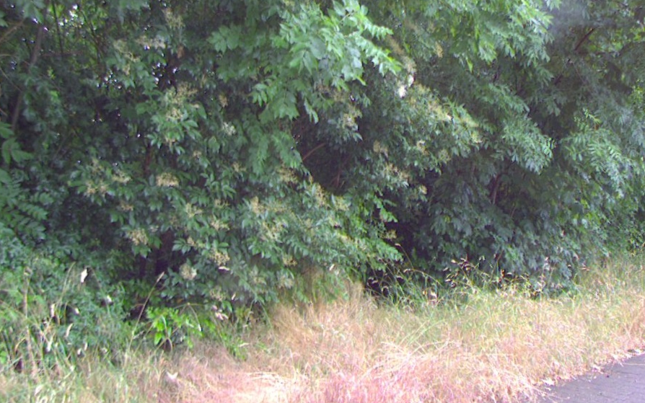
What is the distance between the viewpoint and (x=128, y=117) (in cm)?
458

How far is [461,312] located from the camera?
719 cm

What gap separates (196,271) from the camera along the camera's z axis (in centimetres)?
482

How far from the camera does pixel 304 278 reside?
627 cm

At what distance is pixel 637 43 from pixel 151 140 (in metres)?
5.44

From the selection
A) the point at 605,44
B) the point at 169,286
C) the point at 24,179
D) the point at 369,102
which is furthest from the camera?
the point at 605,44

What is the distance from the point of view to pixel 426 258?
838 centimetres

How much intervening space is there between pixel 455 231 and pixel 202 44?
4.22m

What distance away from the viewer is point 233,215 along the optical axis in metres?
4.95

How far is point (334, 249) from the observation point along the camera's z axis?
6229mm

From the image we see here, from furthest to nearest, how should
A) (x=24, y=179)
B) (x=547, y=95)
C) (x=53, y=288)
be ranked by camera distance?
1. (x=547, y=95)
2. (x=24, y=179)
3. (x=53, y=288)

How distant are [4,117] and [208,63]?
4.56ft

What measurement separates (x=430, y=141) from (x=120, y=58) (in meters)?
3.12

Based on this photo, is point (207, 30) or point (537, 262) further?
point (537, 262)

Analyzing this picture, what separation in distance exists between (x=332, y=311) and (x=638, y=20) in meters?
4.49

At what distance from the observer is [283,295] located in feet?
19.5

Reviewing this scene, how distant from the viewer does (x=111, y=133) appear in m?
4.68

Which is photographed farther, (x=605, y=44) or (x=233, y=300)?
(x=605, y=44)

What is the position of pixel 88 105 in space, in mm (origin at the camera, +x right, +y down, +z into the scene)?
(-1564, -617, 4664)

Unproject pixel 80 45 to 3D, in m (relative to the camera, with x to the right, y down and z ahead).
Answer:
(-1.60, -0.99, 4.61)

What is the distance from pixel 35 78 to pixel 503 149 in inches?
177

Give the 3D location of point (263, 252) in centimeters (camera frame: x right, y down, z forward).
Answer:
(-42, 35, 505)

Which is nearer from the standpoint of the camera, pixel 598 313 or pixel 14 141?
pixel 14 141
